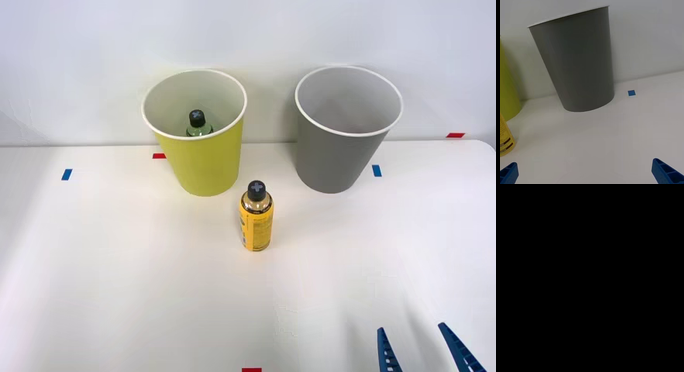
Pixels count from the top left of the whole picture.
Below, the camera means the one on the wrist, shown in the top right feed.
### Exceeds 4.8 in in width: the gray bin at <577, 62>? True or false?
True

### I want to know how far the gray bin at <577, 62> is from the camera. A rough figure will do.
~42 cm

